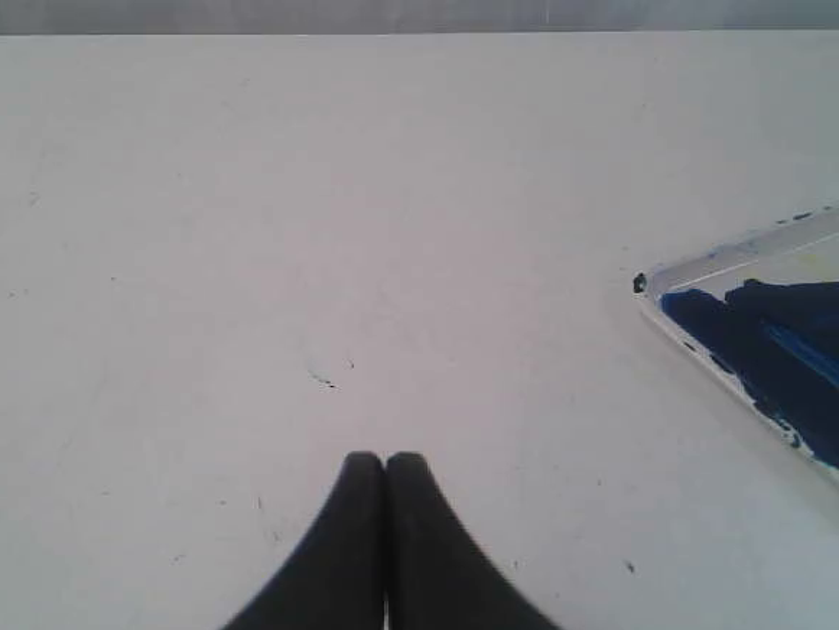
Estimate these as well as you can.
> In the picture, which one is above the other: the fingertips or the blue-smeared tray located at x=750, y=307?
The blue-smeared tray located at x=750, y=307 appears above the fingertips in the picture.
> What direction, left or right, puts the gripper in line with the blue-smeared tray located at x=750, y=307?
Right, no doubt.
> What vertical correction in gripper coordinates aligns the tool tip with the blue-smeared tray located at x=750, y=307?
You'd move 2.0in down.
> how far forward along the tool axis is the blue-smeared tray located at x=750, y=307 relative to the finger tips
About 9.5in.
